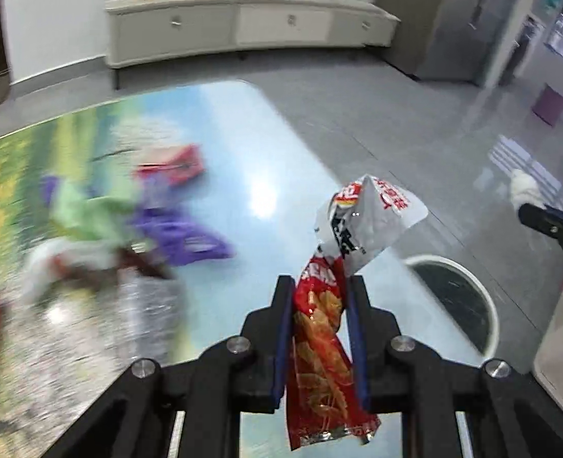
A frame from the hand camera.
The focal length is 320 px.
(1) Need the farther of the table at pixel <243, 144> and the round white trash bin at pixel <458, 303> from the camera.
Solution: the round white trash bin
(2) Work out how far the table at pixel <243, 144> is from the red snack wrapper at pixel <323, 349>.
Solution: 0.307 m
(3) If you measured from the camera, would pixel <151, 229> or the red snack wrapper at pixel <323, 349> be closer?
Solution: the red snack wrapper at pixel <323, 349>
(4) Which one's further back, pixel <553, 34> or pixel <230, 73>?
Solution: pixel <553, 34>
